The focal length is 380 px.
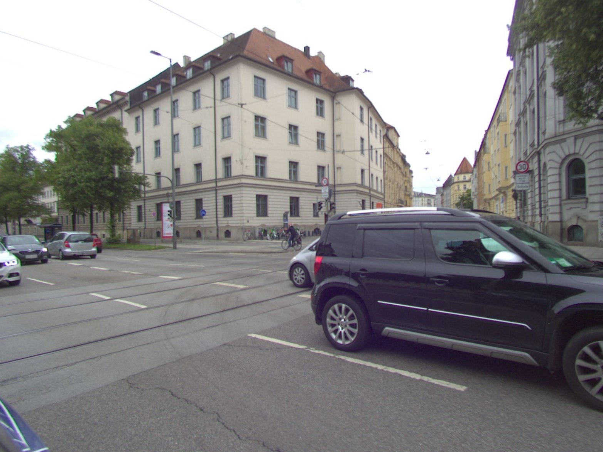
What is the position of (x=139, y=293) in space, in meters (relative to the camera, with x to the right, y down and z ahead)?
(-4.12, 1.67, 9.97)

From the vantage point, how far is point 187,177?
1825 inches

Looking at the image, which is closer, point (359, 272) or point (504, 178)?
point (359, 272)

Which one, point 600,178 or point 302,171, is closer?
point 600,178

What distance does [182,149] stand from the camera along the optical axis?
4706 centimetres

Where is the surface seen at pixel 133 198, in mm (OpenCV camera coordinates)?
(-17224, -2805, 40235)

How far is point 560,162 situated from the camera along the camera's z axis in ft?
71.2

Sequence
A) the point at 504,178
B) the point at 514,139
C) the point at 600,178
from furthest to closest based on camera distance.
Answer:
the point at 504,178 → the point at 514,139 → the point at 600,178

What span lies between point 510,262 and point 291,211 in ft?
134

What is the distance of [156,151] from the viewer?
51712 mm

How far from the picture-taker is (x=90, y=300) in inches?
357

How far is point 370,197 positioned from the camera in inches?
2152

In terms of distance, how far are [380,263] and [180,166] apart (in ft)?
153

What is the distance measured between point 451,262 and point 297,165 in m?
42.4

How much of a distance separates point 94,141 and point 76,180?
4.10m

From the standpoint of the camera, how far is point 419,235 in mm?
3999

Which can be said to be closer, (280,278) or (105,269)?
(280,278)

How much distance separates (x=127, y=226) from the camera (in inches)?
2274

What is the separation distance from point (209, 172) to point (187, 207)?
5898 mm

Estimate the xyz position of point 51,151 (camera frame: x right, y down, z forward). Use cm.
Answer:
(-3001, -871, 4741)

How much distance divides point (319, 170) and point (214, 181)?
13.5m

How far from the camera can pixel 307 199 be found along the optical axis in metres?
46.5

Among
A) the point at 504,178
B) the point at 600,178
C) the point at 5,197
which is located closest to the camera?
the point at 600,178
